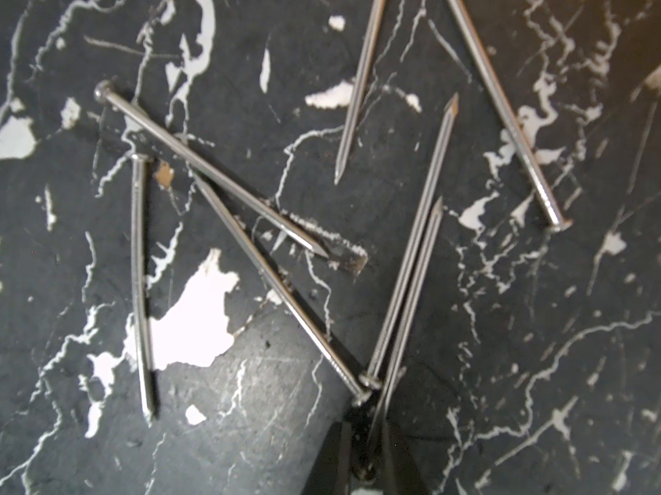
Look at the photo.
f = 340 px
The camera sees the worktop located at (579, 411) at a depth of 9 cm.
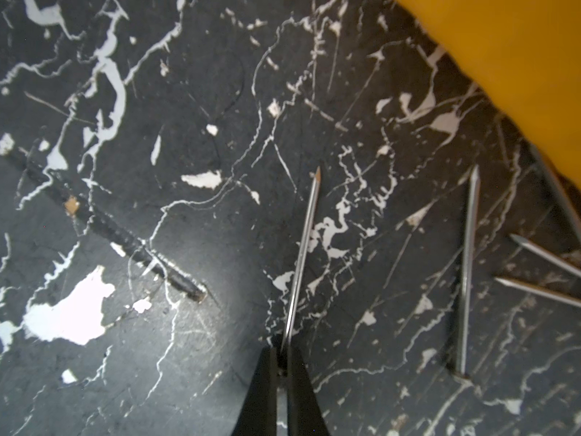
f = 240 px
The camera sees point (126, 277) at a depth of 10 cm.
